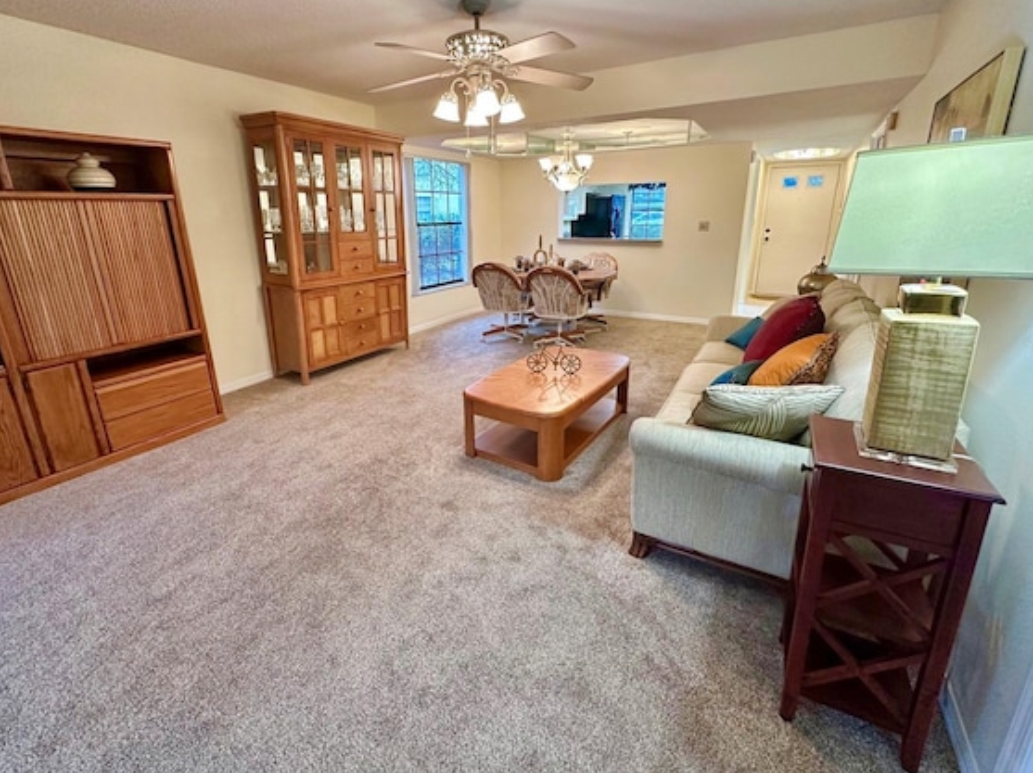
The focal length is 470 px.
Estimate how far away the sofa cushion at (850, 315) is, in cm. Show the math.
Edges: (826, 330), (877, 306)
True size ≈ 27.1 cm
Size in pixels = sqrt((877 - 826)^2 + (330 - 306)^2) = 56 px
Distance from the camera = focal length * true size / size in pixels = 470 * 27.1 / 56 = 227.4 cm
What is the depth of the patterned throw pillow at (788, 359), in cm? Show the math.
Edges: (747, 383), (835, 334)
True size ≈ 40.4 cm
Size in pixels = sqrt((835 - 747)^2 + (383 - 334)^2) = 101 px
Distance from the camera = focal length * true size / size in pixels = 470 * 40.4 / 101 = 188.0 cm
